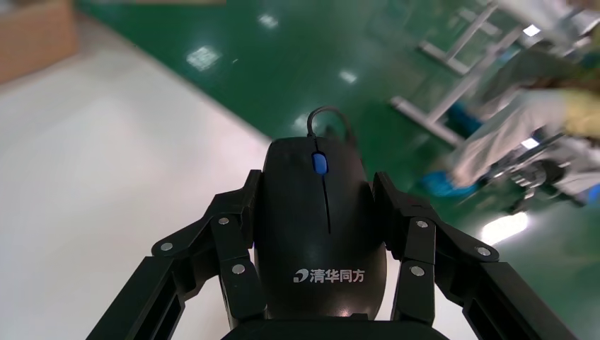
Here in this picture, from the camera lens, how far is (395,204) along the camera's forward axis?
127 mm

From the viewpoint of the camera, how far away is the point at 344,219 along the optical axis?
0.422 feet

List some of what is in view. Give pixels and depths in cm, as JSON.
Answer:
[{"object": "black mouse", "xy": [322, 227], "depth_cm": 12.5}]

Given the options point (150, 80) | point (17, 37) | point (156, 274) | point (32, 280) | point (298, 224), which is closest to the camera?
point (156, 274)

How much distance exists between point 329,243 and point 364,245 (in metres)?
0.02

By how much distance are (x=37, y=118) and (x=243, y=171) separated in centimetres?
17.7

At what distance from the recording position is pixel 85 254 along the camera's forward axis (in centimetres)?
21.3

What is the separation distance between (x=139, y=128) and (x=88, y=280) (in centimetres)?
14.4

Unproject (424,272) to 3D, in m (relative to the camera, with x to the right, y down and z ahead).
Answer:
(0.036, 0.029, 0.089)

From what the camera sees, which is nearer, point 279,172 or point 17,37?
point 279,172

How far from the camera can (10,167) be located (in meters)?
0.23

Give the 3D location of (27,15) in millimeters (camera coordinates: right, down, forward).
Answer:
(-211, -121, 236)

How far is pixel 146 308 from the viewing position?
0.253ft

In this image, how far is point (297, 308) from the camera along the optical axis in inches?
4.50

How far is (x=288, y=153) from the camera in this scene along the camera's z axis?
0.15 meters

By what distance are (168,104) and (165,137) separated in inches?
1.80

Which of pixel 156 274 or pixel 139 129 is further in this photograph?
pixel 139 129

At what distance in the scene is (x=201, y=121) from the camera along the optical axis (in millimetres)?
327
